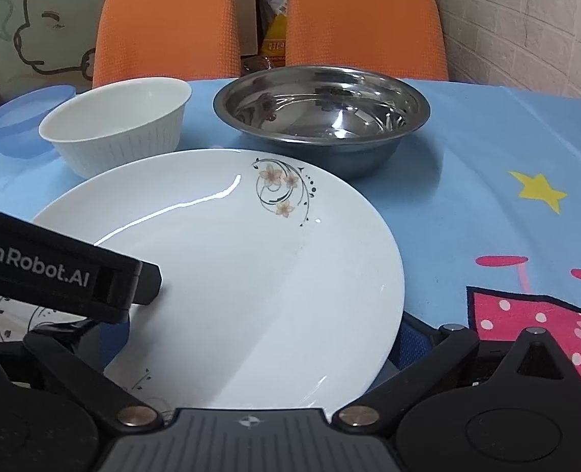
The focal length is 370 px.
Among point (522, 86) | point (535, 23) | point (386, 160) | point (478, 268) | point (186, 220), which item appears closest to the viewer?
point (478, 268)

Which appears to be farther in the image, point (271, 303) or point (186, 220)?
point (186, 220)

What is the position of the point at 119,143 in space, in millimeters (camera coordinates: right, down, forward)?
(-100, -54, 204)

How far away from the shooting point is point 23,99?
0.991ft

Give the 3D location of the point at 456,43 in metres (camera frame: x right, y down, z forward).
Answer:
(0.502, -0.549, 0.936)

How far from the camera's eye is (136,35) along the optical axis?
2.373ft

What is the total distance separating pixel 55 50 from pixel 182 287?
1.561 m

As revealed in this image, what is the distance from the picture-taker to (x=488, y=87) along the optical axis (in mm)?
395

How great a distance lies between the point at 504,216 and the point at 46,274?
234mm

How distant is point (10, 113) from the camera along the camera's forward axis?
29.3 centimetres

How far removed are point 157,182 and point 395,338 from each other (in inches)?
6.06

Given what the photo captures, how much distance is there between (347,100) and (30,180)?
0.259 meters

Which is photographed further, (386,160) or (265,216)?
(386,160)

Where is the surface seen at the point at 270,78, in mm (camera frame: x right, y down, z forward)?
(-14, -124, 282)

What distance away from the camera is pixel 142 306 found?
161 mm

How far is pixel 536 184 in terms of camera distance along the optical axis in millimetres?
238

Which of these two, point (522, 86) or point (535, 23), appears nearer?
point (535, 23)

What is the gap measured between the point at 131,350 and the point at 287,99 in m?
0.215

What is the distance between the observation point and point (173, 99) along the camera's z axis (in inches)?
10.41

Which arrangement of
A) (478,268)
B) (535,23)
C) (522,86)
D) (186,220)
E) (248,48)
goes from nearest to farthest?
(478,268)
(186,220)
(535,23)
(522,86)
(248,48)

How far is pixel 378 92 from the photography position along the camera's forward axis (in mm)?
266

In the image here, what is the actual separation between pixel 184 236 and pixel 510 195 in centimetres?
21.1

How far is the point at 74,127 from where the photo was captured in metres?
0.254
